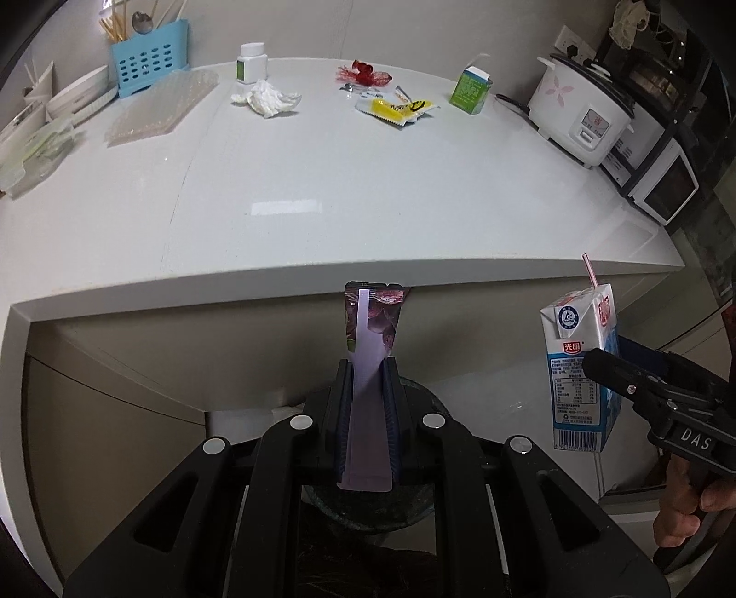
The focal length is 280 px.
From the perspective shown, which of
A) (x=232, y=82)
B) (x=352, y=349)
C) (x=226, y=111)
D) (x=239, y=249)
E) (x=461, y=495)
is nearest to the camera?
(x=461, y=495)

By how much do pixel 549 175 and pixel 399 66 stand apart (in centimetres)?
41.4

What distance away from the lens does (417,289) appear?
0.280m

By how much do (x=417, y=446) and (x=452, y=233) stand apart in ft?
0.595

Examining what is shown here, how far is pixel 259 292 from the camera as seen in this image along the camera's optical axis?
0.616 ft

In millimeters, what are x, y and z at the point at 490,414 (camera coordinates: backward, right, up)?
(-1000, 506, -450)

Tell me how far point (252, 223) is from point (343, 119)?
19.3cm

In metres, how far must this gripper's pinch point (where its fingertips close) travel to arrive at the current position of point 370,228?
0.111

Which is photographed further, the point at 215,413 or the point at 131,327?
the point at 215,413

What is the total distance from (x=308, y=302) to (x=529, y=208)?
26.2cm

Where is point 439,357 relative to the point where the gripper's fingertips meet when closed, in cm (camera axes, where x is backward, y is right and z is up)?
(-44.4, 15.6, -8.0)

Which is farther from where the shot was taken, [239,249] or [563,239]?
[563,239]

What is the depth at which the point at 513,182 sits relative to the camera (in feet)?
0.949

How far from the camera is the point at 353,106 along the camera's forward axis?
304 mm

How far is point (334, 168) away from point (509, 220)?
0.174 metres

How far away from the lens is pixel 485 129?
365mm

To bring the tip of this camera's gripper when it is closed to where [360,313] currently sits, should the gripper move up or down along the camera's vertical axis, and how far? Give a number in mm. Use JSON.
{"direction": "up", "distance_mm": 30}

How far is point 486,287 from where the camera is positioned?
0.310 meters

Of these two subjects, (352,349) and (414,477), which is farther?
(352,349)

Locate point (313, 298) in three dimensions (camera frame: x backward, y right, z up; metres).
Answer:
(-0.255, -0.047, 0.004)

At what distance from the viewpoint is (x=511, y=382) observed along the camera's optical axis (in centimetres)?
107.7

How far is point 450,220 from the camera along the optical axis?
222mm

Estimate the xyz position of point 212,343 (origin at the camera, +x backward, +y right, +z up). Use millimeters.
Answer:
(-295, -178, -48)

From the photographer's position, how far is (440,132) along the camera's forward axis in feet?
1.027

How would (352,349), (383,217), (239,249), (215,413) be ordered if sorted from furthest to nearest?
(215,413) > (383,217) > (239,249) > (352,349)

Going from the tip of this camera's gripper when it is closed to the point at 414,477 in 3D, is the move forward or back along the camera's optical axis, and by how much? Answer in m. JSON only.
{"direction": "back", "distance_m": 0.067}

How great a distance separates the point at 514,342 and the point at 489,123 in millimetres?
525
